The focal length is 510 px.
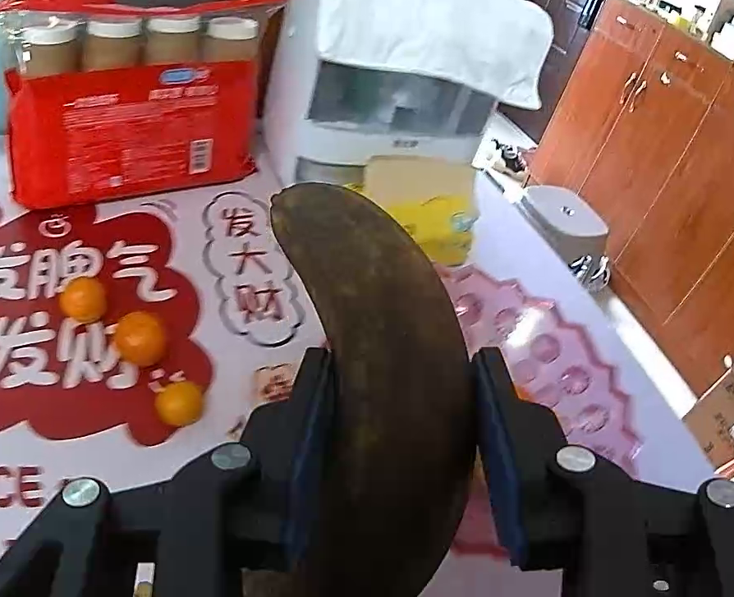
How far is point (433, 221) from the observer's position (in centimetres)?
53.7

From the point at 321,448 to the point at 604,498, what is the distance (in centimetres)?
5.4

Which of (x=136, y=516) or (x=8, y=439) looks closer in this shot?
(x=136, y=516)

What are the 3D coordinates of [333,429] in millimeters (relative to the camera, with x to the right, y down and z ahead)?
(-7, 28, 105)

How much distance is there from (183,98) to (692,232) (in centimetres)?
179.7

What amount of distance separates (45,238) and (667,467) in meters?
0.68

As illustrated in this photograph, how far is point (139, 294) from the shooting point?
437 mm

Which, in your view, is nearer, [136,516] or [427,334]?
[136,516]

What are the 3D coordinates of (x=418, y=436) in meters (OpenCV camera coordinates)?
(0.010, 0.029, 0.103)

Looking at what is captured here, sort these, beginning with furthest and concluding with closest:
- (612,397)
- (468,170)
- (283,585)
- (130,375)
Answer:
1. (468,170)
2. (612,397)
3. (130,375)
4. (283,585)

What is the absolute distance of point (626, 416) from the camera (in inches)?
15.47

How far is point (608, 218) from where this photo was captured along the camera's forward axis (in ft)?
6.42

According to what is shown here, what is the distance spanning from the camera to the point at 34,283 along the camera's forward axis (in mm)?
402

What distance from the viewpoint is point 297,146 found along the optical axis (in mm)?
524

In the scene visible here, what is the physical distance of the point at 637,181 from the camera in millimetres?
1792

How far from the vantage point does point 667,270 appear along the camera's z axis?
1713mm

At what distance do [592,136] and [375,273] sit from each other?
2.20 metres

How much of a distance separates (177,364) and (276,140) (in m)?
0.30

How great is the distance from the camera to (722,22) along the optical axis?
4.450 ft

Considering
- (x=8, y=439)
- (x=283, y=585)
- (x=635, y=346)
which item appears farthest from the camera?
(x=635, y=346)

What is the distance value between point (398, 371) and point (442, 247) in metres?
0.45

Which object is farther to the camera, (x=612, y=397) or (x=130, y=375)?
(x=612, y=397)

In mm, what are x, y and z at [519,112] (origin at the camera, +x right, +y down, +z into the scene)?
(966, -1169, 2943)
